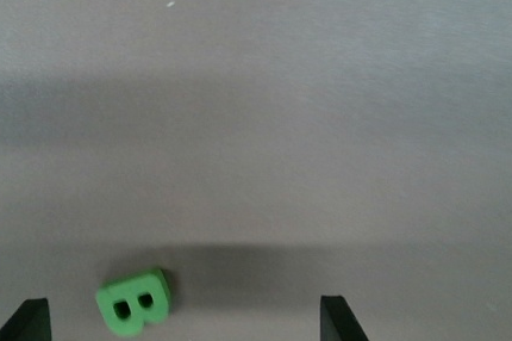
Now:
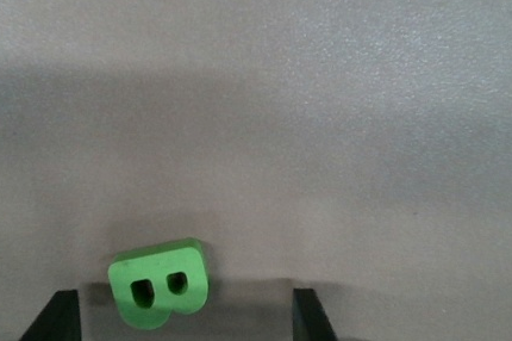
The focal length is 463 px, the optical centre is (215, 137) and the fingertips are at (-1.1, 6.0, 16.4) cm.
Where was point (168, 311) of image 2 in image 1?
[141, 323]
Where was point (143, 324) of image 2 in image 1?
[124, 332]
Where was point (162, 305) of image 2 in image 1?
[136, 318]
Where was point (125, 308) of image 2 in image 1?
[110, 320]
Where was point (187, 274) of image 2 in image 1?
[153, 296]
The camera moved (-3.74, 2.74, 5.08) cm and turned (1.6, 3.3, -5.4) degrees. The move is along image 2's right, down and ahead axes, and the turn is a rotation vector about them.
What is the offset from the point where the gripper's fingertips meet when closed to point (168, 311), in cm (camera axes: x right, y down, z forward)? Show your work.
In image 1: (141, 323)
Lens distortion: small
Corrected for the turn = (141, 323) rotated by (-1.6, -3.3, 5.4) degrees = (94, 331)
Shift in x = 94 - 168 = -74 px
Pixels from centre = 94 - 215 = -121 px
Depth = (focal length · move right - pixels from centre · move ahead) / shift = (463 · (-3.74) - (-121) · 5.08) / (-74) = (-1731.62 - (-614.68)) / (-74) = -1116.94 / (-74) = 15.1 cm
Right of the camera = (x - centre x) · depth / focal length = (168 - 215) · 15.1 / 463 = -1.5 cm
Down from the camera = (y - centre y) · depth / focal length = (311 - 137) · 15.1 / 463 = 5.7 cm
Offset = (right, down, depth) - fingertips = (-1.5, 5.7, 15.1) - (-1.1, 6.0, 16.4) = (-0.4, -0.3, -1.3) cm
Between the fingers? yes
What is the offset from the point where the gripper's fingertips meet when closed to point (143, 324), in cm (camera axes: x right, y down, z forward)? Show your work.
In image 1: (124, 332)
Lens distortion: small
Corrected for the turn = (124, 332) rotated by (-1.6, -3.3, 5.4) degrees = (76, 339)
Shift in x = 76 - 143 = -67 px
Pixels from centre = 76 - 215 = -139 px
Depth = (focal length · move right - pixels from centre · move ahead) / shift = (463 · (-3.74) - (-139) · 5.08) / (-67) = (-1731.62 - (-706.12)) / (-67) = -1025.5 / (-67) = 15.3 cm
Right of the camera = (x - centre x) · depth / focal length = (143 - 215) · 15.3 / 463 = -2.4 cm
Down from the camera = (y - centre y) · depth / focal length = (324 - 137) · 15.3 / 463 = 6.2 cm
Offset = (right, down, depth) - fingertips = (-2.4, 6.2, 15.3) - (-1.1, 6.0, 16.4) = (-1.3, 0.2, -1.1) cm
Between the fingers? yes
